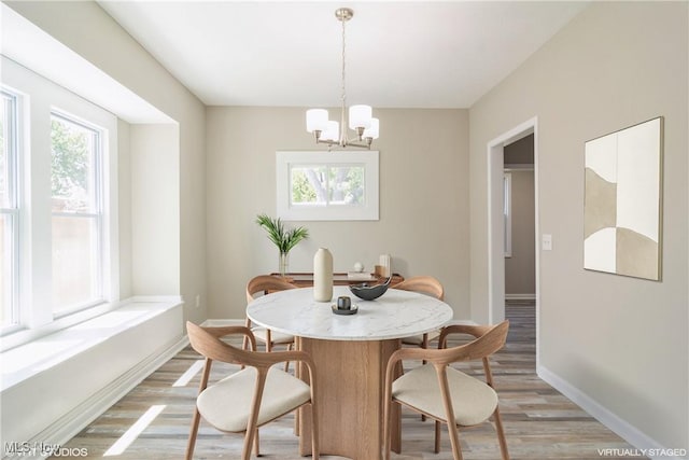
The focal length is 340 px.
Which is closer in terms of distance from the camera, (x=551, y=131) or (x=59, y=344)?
(x=59, y=344)

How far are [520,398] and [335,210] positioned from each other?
8.41ft

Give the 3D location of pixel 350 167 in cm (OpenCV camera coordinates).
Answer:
(7, -75, 407)

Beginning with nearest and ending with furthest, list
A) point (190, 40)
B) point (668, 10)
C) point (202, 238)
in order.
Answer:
1. point (668, 10)
2. point (190, 40)
3. point (202, 238)

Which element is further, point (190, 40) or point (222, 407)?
point (190, 40)

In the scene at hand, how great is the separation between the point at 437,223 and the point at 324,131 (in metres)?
2.32

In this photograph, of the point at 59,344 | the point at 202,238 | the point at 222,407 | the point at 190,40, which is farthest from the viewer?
the point at 202,238

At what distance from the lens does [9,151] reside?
6.81ft

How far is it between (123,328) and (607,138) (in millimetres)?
3524

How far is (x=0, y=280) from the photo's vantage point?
2025mm

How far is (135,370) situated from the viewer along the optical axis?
263 cm

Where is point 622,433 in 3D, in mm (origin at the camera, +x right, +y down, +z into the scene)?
(1616, 1181, 1965)

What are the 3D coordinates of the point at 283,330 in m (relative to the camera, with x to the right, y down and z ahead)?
(-0.26, 0.42, 1.42)

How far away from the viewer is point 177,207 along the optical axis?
10.9ft

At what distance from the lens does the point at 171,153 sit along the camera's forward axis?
130 inches

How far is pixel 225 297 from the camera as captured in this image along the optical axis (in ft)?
13.3

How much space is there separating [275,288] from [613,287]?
2238 millimetres

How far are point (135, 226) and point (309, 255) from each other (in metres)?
1.83

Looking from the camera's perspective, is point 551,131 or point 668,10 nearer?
point 668,10

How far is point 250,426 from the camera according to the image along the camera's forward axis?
1.27 m

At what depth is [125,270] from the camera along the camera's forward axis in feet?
10.6

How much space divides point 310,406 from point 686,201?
79.4 inches

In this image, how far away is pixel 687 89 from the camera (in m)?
1.60
